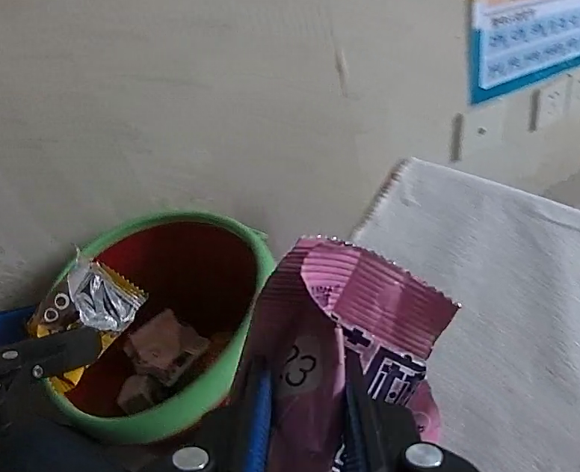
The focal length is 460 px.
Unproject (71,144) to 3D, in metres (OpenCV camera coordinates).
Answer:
(-0.227, -0.096, 0.434)

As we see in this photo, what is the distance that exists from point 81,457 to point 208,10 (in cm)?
41.3

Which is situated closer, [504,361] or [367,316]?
[367,316]

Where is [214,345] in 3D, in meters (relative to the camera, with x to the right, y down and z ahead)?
(-0.087, 0.125, 0.516)

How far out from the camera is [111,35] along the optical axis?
1.250ft

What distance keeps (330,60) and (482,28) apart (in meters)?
0.231

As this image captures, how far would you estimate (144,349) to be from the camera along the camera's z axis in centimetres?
48.9

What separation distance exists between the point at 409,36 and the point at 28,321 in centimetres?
50.0

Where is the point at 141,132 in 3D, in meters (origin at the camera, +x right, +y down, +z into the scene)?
(-0.157, -0.110, 0.462)

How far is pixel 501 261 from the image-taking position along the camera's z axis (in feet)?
1.242

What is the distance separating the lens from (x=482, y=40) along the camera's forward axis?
0.550 m

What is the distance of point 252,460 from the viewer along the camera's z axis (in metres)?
0.078

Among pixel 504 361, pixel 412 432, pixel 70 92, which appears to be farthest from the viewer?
pixel 70 92

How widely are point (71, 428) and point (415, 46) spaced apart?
1.824ft

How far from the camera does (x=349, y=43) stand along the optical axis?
48.7cm

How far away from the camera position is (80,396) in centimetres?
40.6

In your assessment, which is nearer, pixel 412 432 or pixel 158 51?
pixel 412 432

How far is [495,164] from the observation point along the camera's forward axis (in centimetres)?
73.5

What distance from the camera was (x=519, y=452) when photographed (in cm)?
27.1

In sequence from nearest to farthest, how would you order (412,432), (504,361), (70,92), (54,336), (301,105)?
(412,432)
(54,336)
(504,361)
(70,92)
(301,105)

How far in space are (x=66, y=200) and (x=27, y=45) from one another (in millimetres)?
184

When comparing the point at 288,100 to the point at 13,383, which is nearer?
the point at 13,383

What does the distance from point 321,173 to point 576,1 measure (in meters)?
0.507
